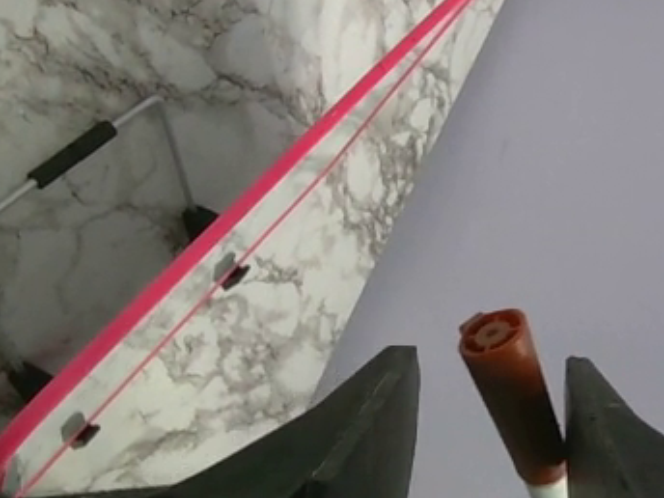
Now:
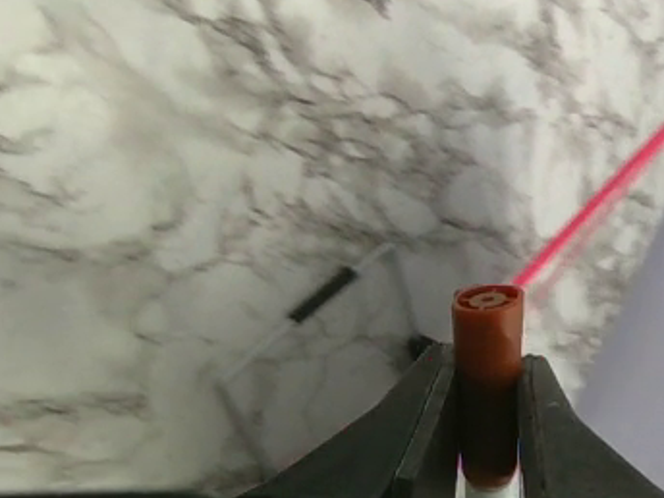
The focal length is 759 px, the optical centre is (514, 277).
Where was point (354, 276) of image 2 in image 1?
[113, 133]
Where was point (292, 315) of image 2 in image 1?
[33, 175]
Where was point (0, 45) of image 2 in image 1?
out of view
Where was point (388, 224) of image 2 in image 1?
[154, 74]
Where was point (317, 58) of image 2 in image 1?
out of view
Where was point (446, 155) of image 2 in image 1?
out of view
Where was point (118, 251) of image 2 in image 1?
out of view
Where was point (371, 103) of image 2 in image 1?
out of view
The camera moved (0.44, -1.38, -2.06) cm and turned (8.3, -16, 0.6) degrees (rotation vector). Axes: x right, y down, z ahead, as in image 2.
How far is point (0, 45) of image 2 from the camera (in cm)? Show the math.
Match in image 1: out of view, so can't triangulate
Estimated depth ≈ 29.4 cm
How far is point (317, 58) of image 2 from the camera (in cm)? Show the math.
Match in image 1: out of view, so can't triangulate
Estimated depth ≈ 42.4 cm
